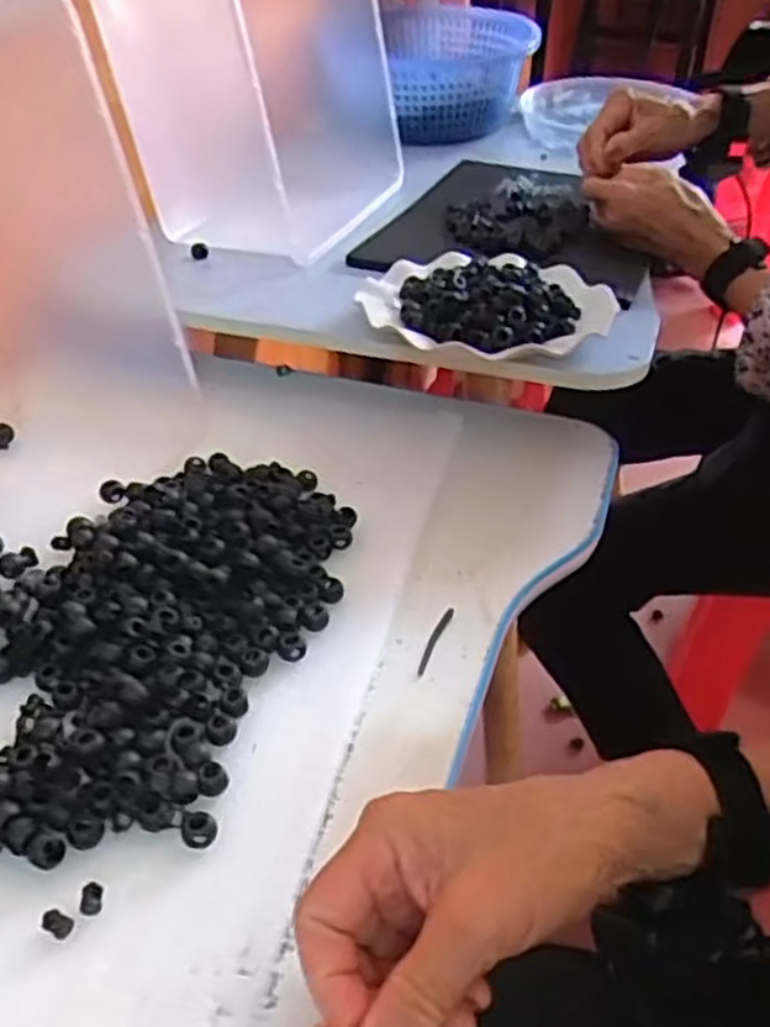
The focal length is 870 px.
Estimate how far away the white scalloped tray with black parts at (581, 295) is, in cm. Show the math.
Opposite edges: (363, 315), (616, 297)
Actual size ≈ 19.0 cm
Size in the image = √((616 - 363)² + (315 - 297)²) = 254 px
Distance = focal length × actual size / size in the image = 870 × 19.0 / 254 = 65.1 cm
